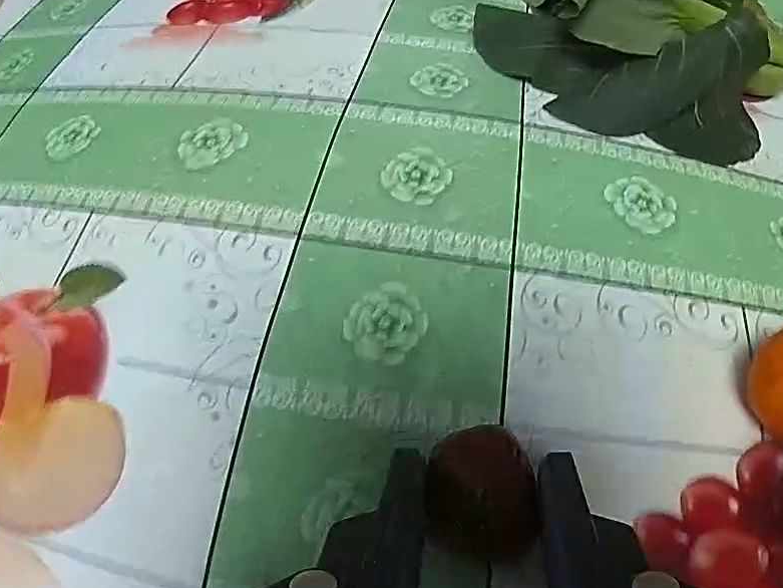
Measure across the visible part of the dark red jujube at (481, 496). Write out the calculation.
True size ≈ 2.9 cm
Opposite edges: (481, 424), (481, 562)
Size in pixels = 562 - 424 = 138 px
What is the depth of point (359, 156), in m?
0.183
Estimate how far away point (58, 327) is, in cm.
13.8
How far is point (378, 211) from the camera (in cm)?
17.1
